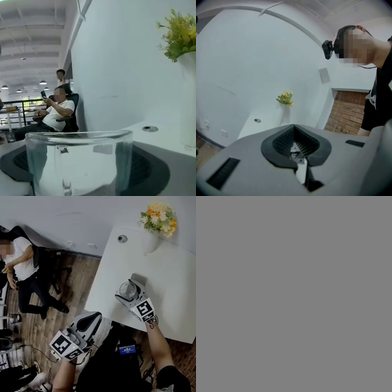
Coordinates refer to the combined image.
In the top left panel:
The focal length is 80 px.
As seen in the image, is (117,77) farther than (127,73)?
Yes

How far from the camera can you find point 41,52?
339.4 centimetres

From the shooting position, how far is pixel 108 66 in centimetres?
68.4

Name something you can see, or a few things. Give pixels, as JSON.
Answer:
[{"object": "cup", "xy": [78, 175]}]

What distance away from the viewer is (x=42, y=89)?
214.48 inches

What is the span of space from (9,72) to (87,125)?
619.4 cm

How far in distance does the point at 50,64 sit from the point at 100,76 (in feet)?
17.376

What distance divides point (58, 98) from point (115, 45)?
104.8 centimetres

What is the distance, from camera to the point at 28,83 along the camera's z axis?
15.213ft

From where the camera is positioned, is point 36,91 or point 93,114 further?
point 36,91

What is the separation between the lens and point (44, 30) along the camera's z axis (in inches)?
81.60

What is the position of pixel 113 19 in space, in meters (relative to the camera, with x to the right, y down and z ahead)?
(0.148, -0.591, 0.515)

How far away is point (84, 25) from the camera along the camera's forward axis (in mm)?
978

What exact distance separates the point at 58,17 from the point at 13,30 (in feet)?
4.759

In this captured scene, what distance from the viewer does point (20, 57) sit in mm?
2921

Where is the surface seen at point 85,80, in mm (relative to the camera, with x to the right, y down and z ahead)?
(-179, -256, 1174)

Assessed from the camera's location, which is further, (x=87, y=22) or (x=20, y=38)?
(x=20, y=38)

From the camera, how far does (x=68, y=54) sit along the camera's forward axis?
1944mm
